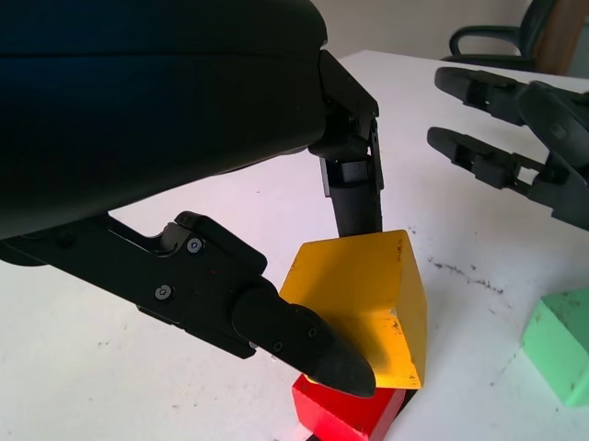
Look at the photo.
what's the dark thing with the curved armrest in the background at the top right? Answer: a chair
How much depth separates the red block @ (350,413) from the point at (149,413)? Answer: The gap is 7.0 centimetres.
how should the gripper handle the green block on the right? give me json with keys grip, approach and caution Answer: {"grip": "close the fingers on two opposite flat sides", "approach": "come down from above with the fingers open", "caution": "avoid bumping the other blocks or the other gripper"}
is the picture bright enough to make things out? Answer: yes, it's well lit and the nearby objects are easy to see, though the background is a bit soft.
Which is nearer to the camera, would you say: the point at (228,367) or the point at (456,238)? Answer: Closer: the point at (228,367)
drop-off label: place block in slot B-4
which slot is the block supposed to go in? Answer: the block should go in slot B-4.
